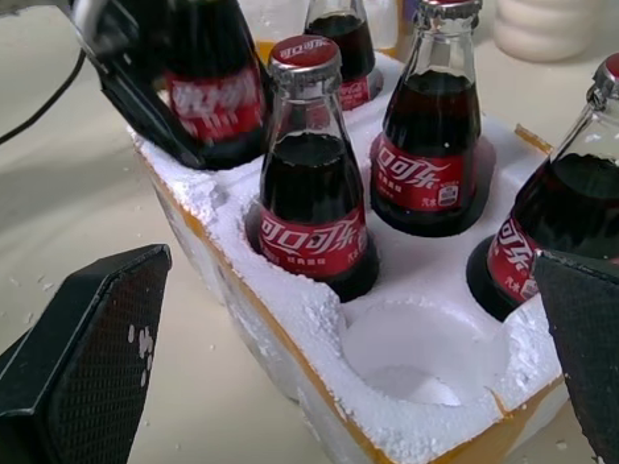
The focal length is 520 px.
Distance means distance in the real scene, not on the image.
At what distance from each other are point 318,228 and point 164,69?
0.118 meters

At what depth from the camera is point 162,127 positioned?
27.2cm

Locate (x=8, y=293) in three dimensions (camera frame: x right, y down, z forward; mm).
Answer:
(-215, 44, 358)

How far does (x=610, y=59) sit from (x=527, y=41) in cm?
37.6

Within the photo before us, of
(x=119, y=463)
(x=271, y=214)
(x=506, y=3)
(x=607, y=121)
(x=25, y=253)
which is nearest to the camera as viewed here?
(x=119, y=463)

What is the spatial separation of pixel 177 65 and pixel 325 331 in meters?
0.151

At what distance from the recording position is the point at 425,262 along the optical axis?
0.271m

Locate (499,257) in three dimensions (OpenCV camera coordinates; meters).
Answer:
(0.084, 0.011, 0.238)

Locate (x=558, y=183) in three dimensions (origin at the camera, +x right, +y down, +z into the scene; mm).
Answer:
(95, -19, 207)

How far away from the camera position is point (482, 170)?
280 millimetres

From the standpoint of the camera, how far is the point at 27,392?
56 millimetres

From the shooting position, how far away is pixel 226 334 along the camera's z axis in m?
0.329

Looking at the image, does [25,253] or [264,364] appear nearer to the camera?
[264,364]

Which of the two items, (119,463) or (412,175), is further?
(412,175)

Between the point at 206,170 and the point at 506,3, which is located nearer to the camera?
the point at 206,170

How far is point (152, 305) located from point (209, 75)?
7.85 inches

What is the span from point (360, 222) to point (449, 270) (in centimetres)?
5.6

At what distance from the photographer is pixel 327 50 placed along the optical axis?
0.205 metres

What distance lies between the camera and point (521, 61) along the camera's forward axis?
54.9cm

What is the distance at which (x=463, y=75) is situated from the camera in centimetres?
24.5

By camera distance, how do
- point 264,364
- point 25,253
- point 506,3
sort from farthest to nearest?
point 506,3 → point 25,253 → point 264,364

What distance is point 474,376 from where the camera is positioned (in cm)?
22.7
